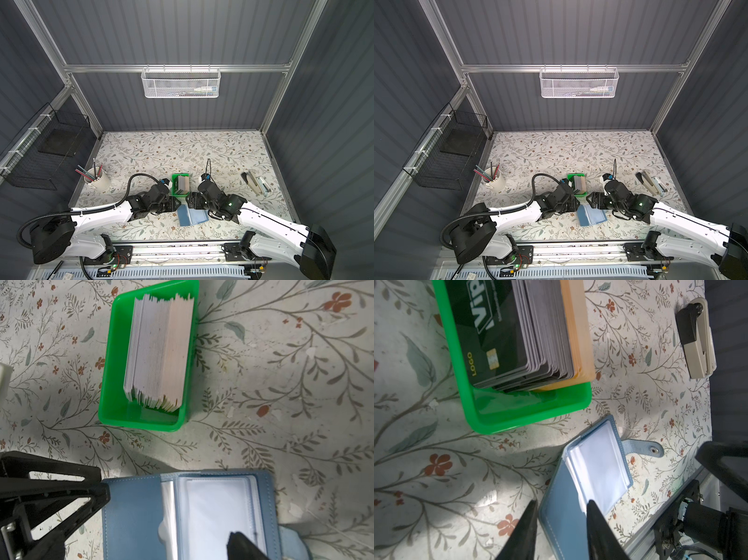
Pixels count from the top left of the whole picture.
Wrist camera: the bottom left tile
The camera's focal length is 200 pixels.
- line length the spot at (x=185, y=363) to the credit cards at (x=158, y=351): 2.8 cm
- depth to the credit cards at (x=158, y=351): 17.9 cm
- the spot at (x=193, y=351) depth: 22.1 cm
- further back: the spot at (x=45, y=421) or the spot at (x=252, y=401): The spot at (x=45, y=421)
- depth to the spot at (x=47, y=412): 28.5 cm
